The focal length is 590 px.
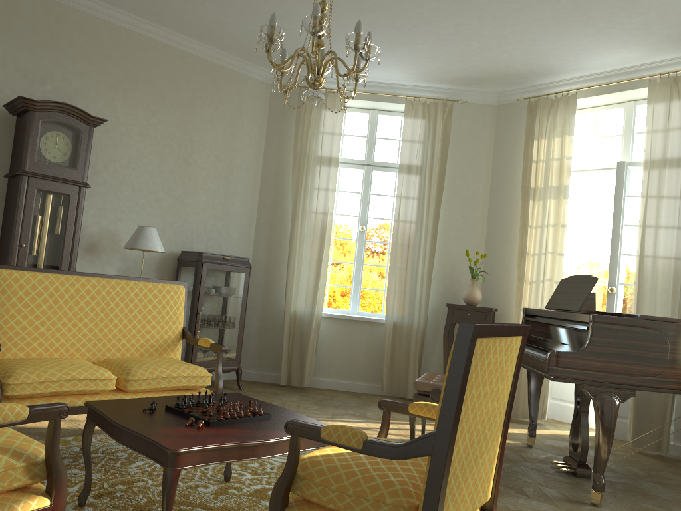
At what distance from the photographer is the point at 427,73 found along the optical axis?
6473 millimetres

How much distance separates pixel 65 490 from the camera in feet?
6.21

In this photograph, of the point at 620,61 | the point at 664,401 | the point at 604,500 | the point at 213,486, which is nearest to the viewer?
the point at 213,486

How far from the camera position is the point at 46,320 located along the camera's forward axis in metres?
3.57

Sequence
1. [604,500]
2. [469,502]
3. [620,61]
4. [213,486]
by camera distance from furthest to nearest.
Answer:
[620,61] → [604,500] → [213,486] → [469,502]

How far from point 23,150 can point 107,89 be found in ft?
4.07

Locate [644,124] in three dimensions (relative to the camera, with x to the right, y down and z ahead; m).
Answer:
(3.10, -1.34, 6.01)

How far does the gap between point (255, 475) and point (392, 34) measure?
411 cm

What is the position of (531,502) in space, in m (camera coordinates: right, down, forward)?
(1.14, 1.48, 3.54)

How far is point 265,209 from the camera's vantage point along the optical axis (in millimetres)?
6939

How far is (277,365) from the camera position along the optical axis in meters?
6.82

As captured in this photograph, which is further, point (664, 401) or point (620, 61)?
point (620, 61)

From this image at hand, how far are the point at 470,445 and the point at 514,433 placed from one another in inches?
152

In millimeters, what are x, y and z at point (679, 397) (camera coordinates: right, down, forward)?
(2997, 1256, 5216)

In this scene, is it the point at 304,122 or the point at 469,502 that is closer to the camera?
the point at 469,502

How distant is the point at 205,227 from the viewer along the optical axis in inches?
255

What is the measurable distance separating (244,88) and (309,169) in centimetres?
119

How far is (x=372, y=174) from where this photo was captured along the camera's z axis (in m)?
7.23

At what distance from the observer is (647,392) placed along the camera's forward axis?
520 cm

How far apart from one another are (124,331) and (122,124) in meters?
2.72

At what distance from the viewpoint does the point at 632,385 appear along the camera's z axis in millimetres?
3600

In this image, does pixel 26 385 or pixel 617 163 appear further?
pixel 617 163

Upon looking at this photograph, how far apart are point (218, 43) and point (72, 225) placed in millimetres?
2521
